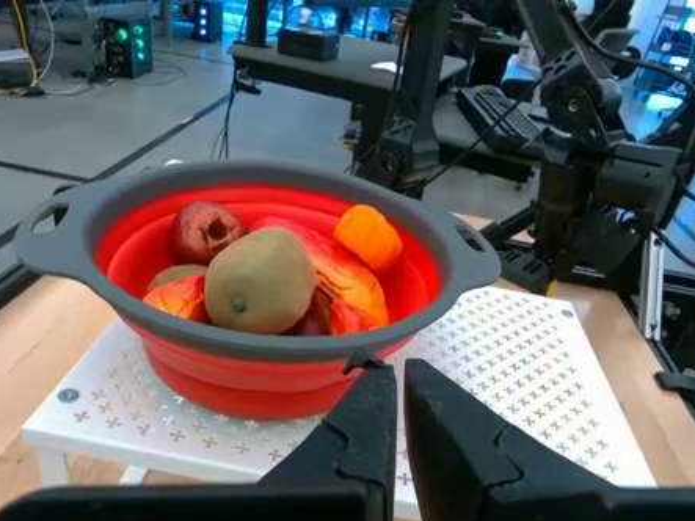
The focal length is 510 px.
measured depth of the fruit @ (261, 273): 22.0 cm
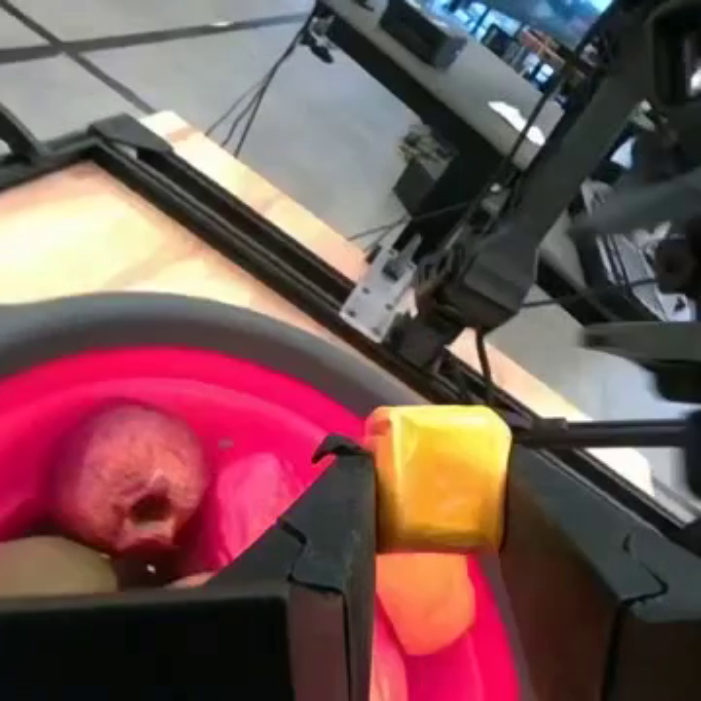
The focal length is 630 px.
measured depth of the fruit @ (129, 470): 16.6 cm
